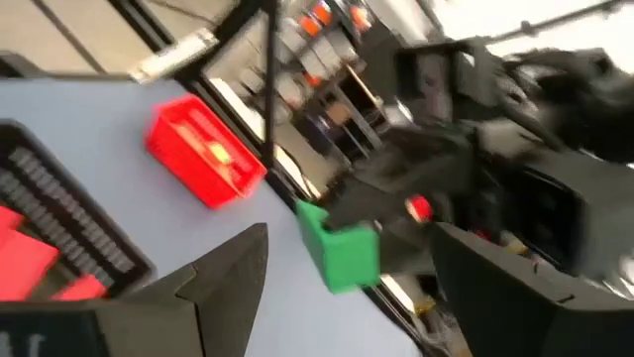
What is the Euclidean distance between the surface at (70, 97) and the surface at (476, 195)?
approx. 0.423 meters
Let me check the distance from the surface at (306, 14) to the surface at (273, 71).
approx. 2.180 meters
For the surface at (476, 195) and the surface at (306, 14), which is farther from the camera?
the surface at (306, 14)
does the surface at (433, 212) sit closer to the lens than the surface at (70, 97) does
yes
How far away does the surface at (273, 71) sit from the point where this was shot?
approx. 0.552 meters
